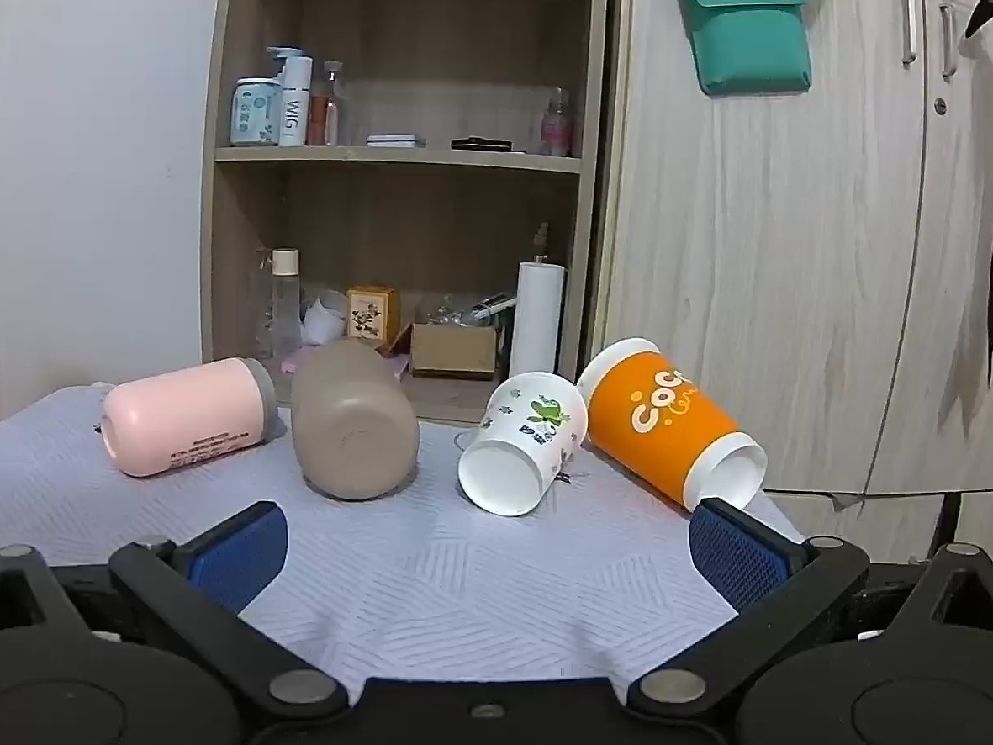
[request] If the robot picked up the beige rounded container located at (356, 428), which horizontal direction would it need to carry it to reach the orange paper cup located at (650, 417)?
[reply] right
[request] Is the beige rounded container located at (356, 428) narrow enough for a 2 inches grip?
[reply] no
